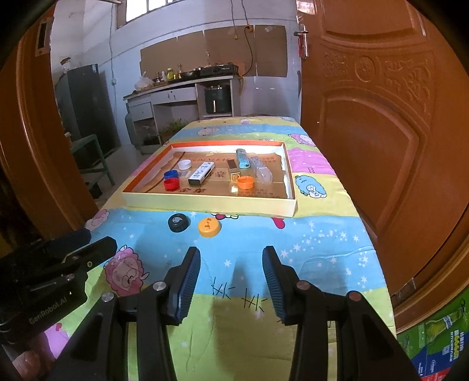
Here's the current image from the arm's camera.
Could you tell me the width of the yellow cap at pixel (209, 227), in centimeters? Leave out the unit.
3.1
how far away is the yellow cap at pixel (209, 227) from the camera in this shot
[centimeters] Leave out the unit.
24.3
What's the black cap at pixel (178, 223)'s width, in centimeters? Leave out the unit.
3.1
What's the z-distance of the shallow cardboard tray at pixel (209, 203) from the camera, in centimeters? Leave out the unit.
26.6
